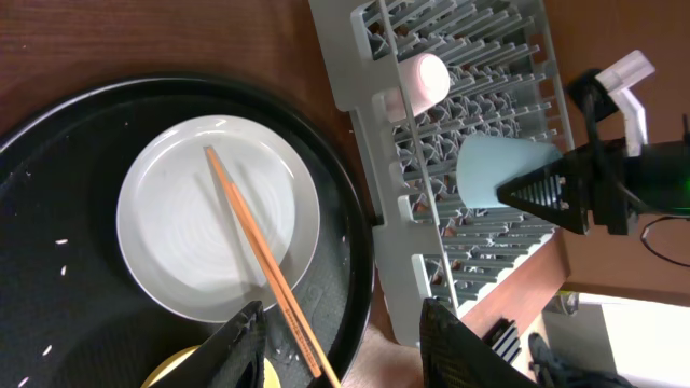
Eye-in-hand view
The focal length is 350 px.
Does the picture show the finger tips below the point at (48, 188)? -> Yes
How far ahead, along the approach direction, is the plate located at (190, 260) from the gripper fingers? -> Approx. 0.181 m
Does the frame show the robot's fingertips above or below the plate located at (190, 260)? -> Below
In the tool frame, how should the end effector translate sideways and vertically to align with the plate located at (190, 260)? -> 0.138 m to the left / 0.116 m down
